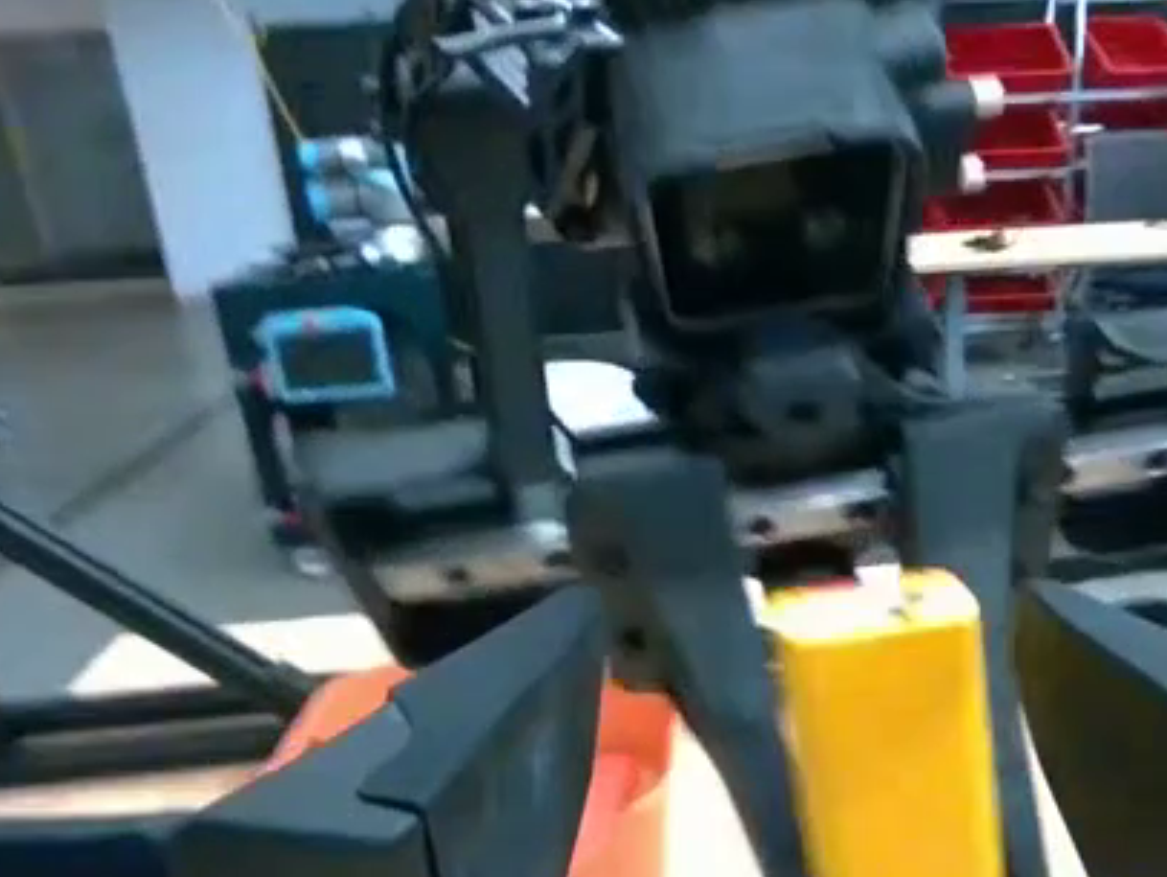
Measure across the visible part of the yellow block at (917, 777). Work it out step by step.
Actual size ≈ 2.5 cm
Edges: (797, 790), (994, 770)
Apparent size = √((994 - 797)² + (790 - 770)²) = 198 px
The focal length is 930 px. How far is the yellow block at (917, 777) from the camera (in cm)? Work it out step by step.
Distance = focal length × actual size / apparent size = 930 × 2.5 / 198 = 11.7 cm
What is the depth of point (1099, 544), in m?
0.205
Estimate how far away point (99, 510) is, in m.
3.201
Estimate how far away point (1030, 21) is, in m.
4.555
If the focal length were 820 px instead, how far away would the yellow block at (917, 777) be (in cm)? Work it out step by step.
Distance = focal length × actual size / apparent size = 820 × 2.5 / 198 = 10.4 cm
